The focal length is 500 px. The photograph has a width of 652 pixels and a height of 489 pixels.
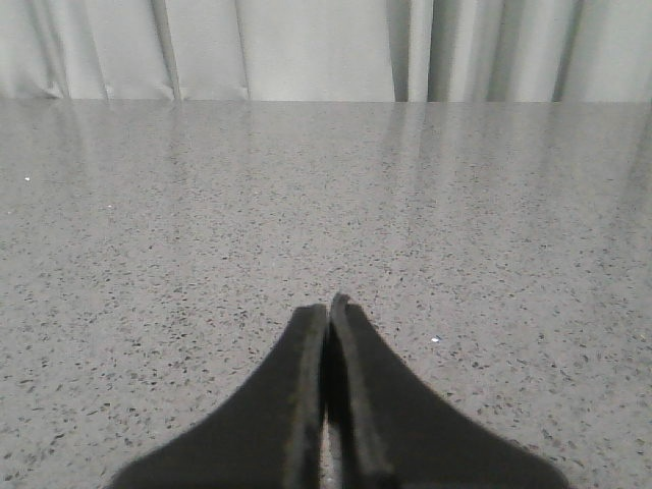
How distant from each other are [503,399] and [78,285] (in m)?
0.214

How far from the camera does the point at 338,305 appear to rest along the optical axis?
11.5 centimetres

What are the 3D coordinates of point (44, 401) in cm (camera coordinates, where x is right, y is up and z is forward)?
(-10.8, -6.9, 19.3)

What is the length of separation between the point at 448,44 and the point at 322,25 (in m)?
0.172

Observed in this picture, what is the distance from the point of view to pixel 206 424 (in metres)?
0.067

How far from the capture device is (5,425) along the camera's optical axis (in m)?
0.183

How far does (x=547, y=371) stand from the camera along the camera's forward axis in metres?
0.211

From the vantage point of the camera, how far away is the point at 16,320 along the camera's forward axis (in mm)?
238

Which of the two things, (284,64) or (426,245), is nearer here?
(426,245)

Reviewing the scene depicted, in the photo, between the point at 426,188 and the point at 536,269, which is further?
the point at 426,188

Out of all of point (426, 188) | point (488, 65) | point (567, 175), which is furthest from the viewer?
point (488, 65)

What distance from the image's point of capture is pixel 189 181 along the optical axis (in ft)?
1.302

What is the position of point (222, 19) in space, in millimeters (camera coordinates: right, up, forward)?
(-124, 240, 598)

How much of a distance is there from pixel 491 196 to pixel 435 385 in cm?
21.1

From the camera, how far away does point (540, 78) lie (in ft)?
2.176

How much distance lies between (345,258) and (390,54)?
422mm

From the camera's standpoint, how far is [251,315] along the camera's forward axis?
0.798 feet

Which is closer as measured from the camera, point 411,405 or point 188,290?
point 411,405

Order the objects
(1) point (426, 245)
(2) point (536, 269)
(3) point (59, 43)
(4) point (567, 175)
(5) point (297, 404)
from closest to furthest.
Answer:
1. (5) point (297, 404)
2. (2) point (536, 269)
3. (1) point (426, 245)
4. (4) point (567, 175)
5. (3) point (59, 43)

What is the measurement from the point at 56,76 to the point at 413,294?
0.578m

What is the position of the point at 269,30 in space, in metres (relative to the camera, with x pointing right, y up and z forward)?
(-0.071, 0.238, 0.622)

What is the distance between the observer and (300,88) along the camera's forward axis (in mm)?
648

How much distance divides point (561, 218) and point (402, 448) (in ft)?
1.056
